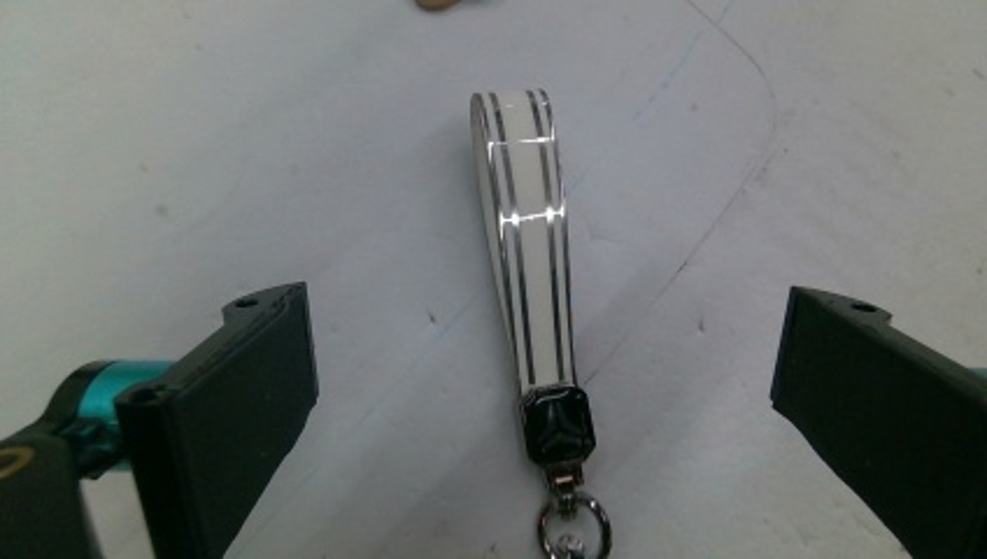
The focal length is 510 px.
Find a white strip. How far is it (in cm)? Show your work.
Pixel: (522, 194)
Edge pixels: (507, 94), (549, 385)
Size in pixels = sqrt((549 - 507)^2 + (385 - 94)^2) = 294 px
Physical size ≈ 6.9 cm
Depth = focal length * physical size / size in pixels = 510 * 6.9 / 294 = 12.0 cm
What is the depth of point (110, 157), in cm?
12.3
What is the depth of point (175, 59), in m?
0.132
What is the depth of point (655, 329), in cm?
13.1
